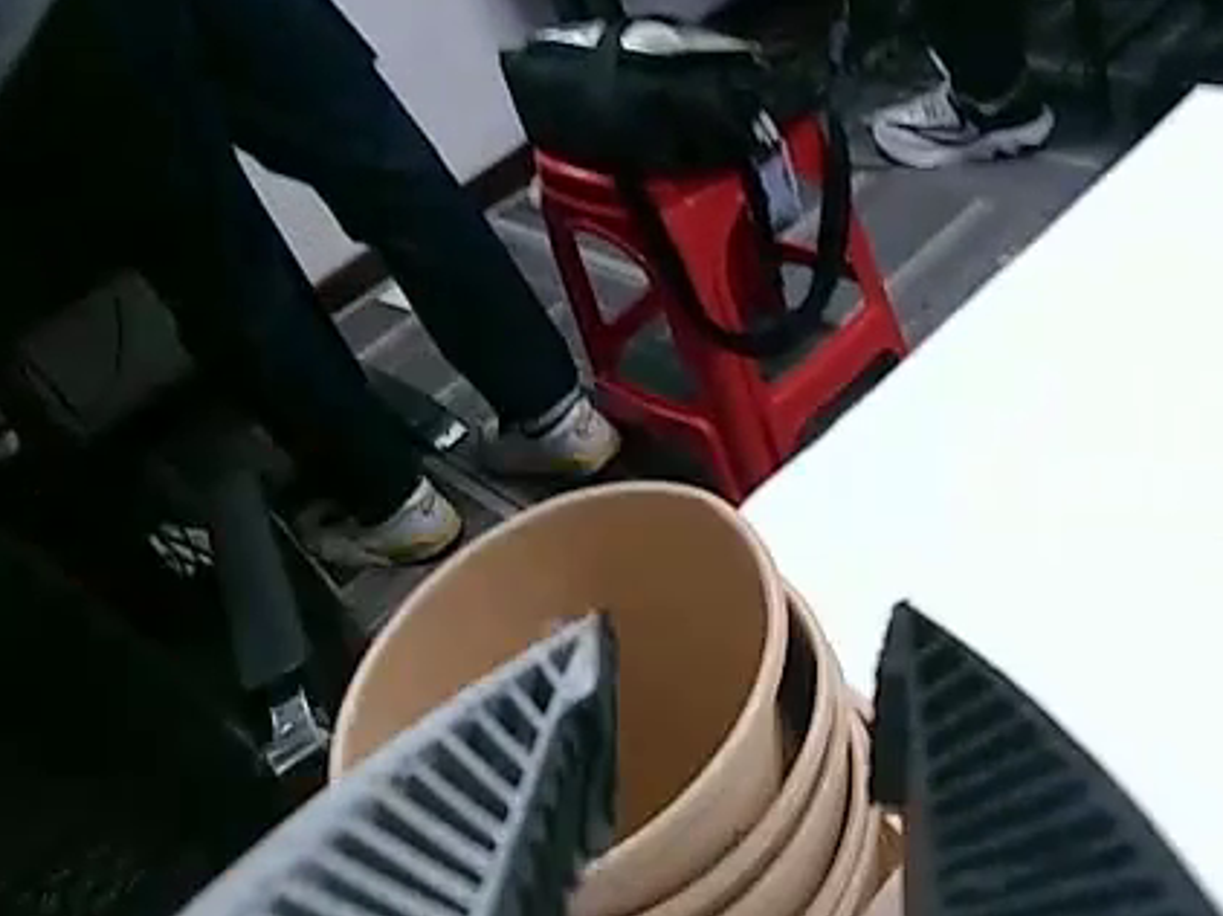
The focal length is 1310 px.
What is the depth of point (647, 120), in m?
1.385
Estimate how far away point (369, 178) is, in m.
1.364
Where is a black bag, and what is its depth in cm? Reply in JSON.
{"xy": [636, 100], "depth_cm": 138.2}
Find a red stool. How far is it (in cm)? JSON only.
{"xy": [752, 418], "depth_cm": 158.2}
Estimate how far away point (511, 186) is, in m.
2.427
